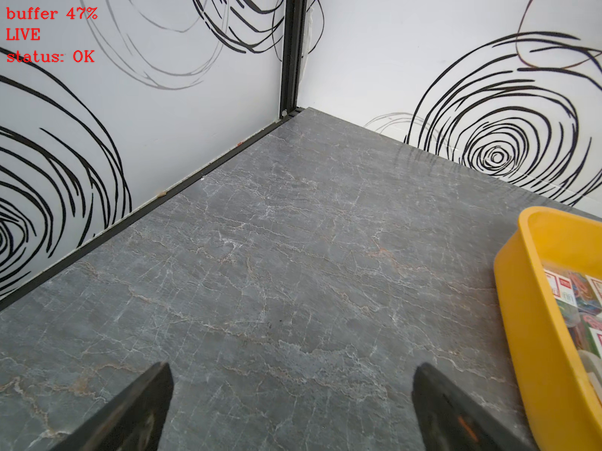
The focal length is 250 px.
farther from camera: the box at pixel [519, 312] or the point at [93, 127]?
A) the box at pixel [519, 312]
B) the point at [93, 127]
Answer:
B) the point at [93, 127]
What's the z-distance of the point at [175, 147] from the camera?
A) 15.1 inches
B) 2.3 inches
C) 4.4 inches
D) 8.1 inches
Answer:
A) 15.1 inches
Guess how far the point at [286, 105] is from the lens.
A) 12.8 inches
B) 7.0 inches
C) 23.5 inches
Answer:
C) 23.5 inches
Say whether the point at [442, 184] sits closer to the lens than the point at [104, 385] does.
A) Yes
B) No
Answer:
B) No
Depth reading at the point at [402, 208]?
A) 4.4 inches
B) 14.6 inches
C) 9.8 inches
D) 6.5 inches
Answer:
B) 14.6 inches
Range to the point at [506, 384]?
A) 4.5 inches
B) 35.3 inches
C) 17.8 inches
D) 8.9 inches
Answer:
D) 8.9 inches
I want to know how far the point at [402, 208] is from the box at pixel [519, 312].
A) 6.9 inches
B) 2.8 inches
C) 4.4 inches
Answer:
A) 6.9 inches
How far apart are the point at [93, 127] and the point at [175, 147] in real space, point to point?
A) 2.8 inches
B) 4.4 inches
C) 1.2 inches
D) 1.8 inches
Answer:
B) 4.4 inches
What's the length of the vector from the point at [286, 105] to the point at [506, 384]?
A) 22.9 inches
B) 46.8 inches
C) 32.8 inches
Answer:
A) 22.9 inches
